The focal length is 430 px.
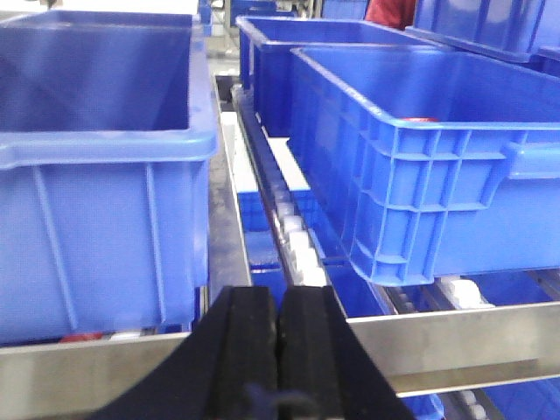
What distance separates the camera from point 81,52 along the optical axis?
25.12 inches

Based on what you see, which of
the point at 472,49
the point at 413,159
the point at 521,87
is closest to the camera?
the point at 413,159

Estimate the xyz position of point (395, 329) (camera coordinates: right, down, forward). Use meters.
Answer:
(0.106, 0.117, 0.357)

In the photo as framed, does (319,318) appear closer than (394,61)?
Yes

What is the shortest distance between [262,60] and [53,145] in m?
0.508

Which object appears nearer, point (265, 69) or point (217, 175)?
point (217, 175)

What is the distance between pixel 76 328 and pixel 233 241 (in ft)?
0.520

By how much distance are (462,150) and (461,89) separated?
0.446 m

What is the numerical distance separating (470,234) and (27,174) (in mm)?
371

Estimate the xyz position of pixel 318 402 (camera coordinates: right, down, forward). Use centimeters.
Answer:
(0.8, 3.5, 7.1)

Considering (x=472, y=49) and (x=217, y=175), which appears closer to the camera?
(x=217, y=175)

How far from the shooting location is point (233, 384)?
78mm

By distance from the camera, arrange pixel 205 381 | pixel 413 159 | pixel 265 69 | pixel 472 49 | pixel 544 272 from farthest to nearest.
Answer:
pixel 472 49 → pixel 265 69 → pixel 544 272 → pixel 413 159 → pixel 205 381

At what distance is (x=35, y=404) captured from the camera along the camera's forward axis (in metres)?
0.325

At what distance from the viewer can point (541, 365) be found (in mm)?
413

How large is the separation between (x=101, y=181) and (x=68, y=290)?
9.9cm

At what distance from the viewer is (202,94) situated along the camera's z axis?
13.90 inches

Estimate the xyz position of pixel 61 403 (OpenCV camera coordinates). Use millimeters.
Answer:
(-156, 164, 328)

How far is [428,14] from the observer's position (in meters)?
1.061

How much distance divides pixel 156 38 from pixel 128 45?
43 mm

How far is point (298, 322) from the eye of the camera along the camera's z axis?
0.093 metres

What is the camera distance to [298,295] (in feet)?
0.341

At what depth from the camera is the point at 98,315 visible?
341 millimetres
